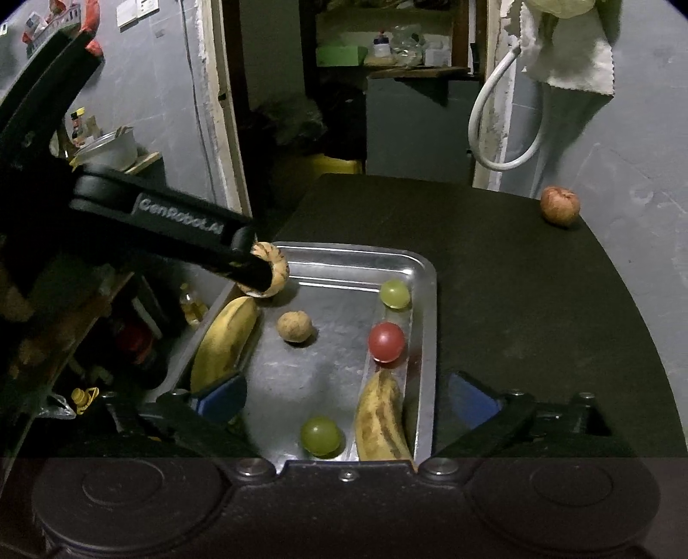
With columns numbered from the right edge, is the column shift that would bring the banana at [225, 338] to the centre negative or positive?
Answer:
Negative
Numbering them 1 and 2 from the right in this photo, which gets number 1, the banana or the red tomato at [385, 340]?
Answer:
The red tomato
